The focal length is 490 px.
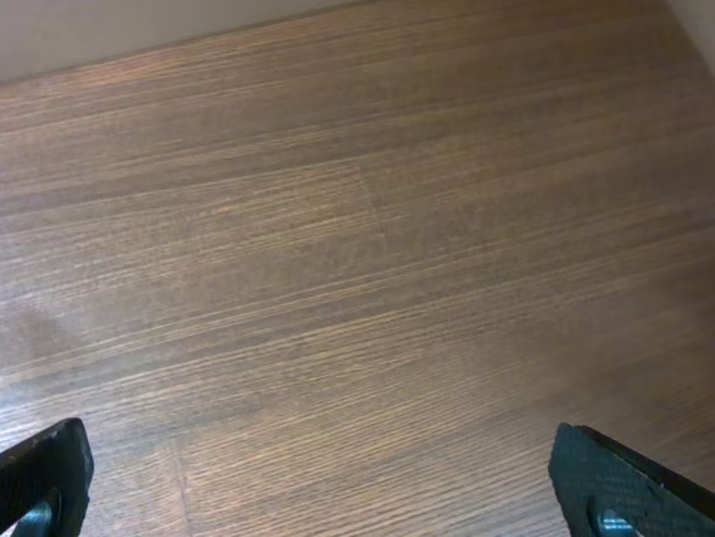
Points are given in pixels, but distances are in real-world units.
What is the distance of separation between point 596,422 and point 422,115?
0.25 meters

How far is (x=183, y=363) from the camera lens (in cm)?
30.6

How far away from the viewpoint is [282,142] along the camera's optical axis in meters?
0.36

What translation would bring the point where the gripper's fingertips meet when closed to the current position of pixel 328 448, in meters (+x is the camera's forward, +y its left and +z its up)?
(0.205, 0.013, -0.077)

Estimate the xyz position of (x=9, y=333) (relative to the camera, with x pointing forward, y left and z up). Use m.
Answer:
(0.299, 0.225, -0.042)

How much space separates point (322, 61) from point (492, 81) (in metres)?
0.14

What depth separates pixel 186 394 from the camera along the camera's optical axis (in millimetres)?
300

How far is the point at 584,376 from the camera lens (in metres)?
0.33

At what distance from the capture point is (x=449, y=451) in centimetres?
30.8

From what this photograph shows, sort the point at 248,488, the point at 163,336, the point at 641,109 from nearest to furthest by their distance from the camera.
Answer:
1. the point at 248,488
2. the point at 163,336
3. the point at 641,109

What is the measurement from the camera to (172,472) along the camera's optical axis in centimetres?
28.6

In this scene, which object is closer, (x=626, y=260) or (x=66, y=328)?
(x=66, y=328)

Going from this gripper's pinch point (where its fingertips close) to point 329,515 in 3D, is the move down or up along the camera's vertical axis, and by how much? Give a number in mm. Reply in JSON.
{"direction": "down", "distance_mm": 113}

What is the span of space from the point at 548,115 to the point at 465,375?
0.736 feet

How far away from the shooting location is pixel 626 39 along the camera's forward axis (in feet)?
1.42

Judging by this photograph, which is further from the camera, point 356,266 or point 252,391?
point 356,266

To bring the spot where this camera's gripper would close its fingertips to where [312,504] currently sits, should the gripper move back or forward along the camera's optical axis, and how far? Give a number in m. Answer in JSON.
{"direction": "forward", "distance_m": 0.194}

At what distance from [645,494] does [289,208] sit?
0.30 metres

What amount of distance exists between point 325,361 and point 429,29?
11.55 inches

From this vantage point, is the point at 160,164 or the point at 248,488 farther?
the point at 160,164

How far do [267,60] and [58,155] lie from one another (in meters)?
0.17

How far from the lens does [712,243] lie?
1.240 feet

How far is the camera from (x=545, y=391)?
327 millimetres

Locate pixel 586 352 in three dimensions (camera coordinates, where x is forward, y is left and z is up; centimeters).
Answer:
(33.9, -15.7, -5.8)

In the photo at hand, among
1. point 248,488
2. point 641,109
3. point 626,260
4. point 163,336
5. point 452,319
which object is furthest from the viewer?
point 641,109

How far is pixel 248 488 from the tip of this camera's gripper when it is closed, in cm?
22.5

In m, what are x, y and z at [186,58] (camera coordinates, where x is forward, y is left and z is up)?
(0.377, 0.136, 0.167)
